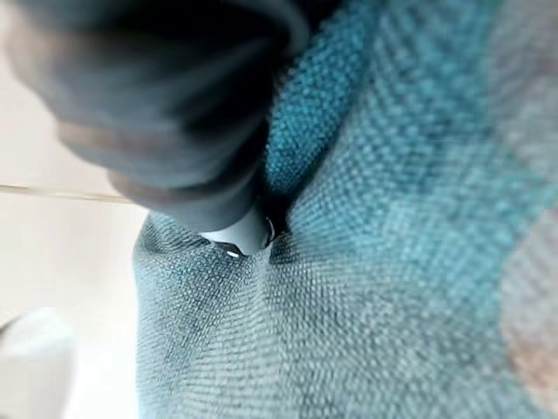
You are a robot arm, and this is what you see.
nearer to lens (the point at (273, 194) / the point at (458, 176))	The point at (458, 176)
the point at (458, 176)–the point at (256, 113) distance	2.0 inches
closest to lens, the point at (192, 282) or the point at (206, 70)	The point at (206, 70)
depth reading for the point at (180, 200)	3.4 inches
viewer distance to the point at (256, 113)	3.0 inches
